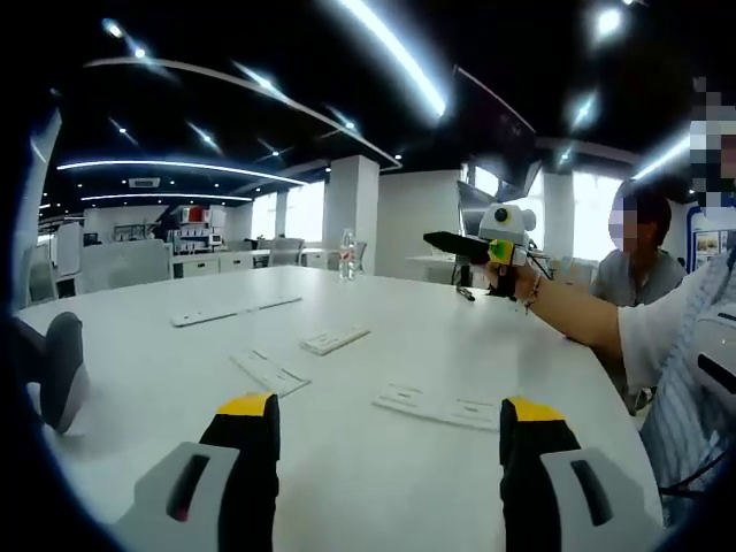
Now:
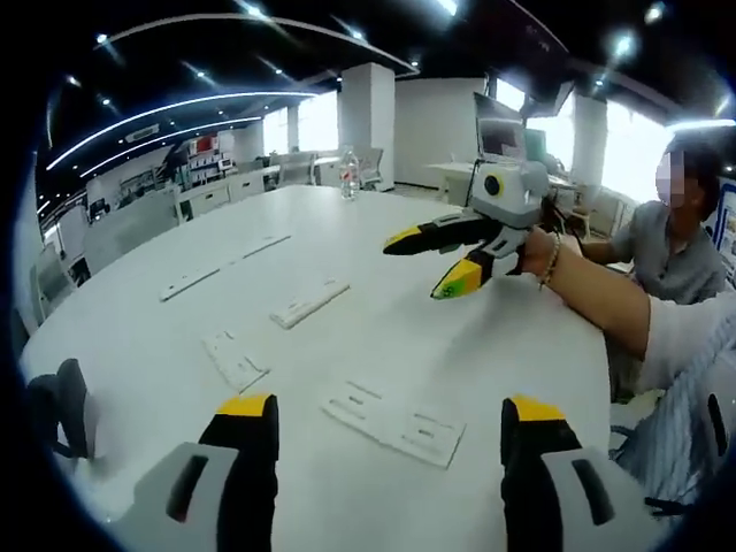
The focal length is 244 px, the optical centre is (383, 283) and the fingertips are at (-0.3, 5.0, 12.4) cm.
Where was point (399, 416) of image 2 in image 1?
[445, 402]
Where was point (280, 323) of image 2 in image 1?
[313, 351]
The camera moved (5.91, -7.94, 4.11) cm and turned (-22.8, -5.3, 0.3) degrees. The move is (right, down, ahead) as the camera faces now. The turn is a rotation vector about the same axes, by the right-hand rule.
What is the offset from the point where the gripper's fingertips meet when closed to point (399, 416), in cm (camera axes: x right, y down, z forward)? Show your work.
Same point in image 1: (445, 402)
Lens distortion: significant, but it mostly cancels in the depth
Without the rotation = (445, 402) rotated by (22.8, 5.3, -0.3) degrees = (463, 298)
Parallax in y = 298 - 416 = -118 px
Pixels from centre = 298 - 283 = 15 px
Depth = (focal length * move down - pixels from centre * move ahead) / parallax = (244 * (-7.94) - 15 * 4.11) / (-118) = (-1937.36 - 61.65) / (-118) = -1999.01 / (-118) = 16.9 cm
Right of the camera ≈ 1.3 cm
Down from the camera ≈ 10.4 cm
Offset = (right, down, depth) - fingertips = (1.3, 10.4, 16.9) - (-0.3, 5.0, 12.4) = (1.6, 5.4, 4.5) cm
Between the fingers? no
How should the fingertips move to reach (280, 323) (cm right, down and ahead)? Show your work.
Same point in image 1: (313, 351)
Lens distortion: small
Without the rotation = (313, 351) rotated by (22.8, 5.3, -0.3) degrees = (339, 252)
Parallax in y = 252 - 323 = -71 px
Pixels from centre = 252 - 283 = -31 px
Depth = (focal length * move down - pixels from centre * move ahead) / parallax = (244 * (-7.94) - (-31) * 4.11) / (-71) = (-1937.36 - (-127.41)) / (-71) = -1809.95 / (-71) = 25.5 cm
Right of the camera ≈ -11.6 cm
Down from the camera ≈ 4.6 cm
Offset = (right, down, depth) - fingertips = (-11.6, 4.6, 25.5) - (-0.3, 5.0, 12.4) = (-11.3, -0.4, 13.1) cm
Between the fingers? no
